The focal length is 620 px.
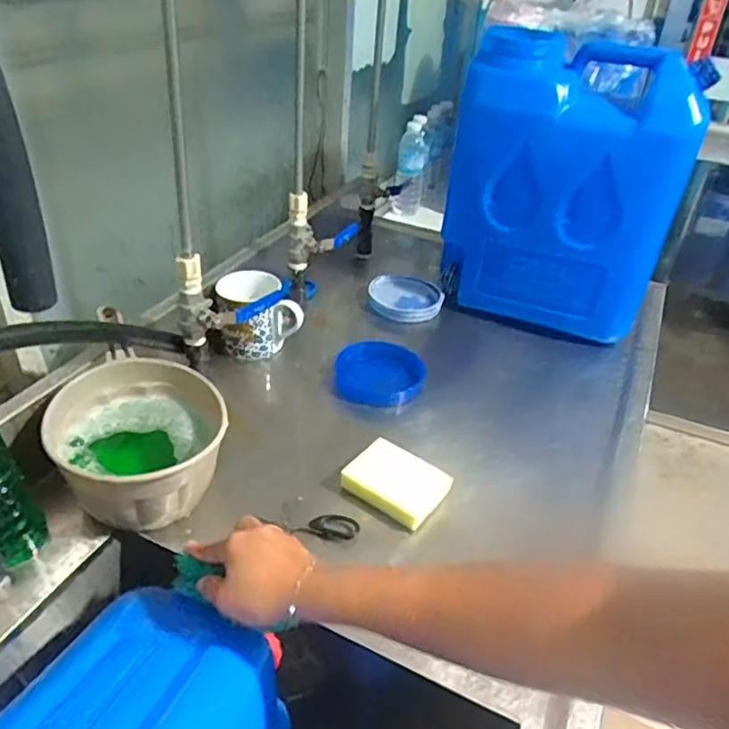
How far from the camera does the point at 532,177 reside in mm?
878

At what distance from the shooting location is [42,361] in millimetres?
753

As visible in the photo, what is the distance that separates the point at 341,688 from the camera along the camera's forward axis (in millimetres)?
818

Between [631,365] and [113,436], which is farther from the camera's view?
[631,365]

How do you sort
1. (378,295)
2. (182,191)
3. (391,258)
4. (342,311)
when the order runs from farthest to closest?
(391,258) > (342,311) > (378,295) > (182,191)

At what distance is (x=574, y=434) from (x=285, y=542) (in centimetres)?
47.0

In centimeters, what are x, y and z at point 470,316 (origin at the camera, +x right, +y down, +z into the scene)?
(17.7, -7.9, 103.9)

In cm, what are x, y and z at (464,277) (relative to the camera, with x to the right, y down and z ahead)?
(16.5, -14.3, 102.9)

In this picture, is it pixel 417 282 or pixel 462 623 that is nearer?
pixel 462 623

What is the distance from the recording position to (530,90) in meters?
0.823

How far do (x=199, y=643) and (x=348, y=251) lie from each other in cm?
79.8

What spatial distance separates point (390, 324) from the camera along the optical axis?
3.303 ft

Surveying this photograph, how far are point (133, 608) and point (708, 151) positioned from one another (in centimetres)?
171.6

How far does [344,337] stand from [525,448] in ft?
1.838

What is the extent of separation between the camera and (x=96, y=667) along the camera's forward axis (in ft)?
1.536

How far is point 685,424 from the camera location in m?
2.149

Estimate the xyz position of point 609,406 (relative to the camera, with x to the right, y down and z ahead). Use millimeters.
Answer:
(337, 58, 860)

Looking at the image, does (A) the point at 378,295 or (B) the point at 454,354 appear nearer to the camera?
(B) the point at 454,354

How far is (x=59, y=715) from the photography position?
0.421 metres

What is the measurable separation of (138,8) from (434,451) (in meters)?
0.732

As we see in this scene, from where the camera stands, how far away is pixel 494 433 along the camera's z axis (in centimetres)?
82.6

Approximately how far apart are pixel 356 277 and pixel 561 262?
406mm

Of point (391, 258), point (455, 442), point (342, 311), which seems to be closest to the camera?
point (455, 442)
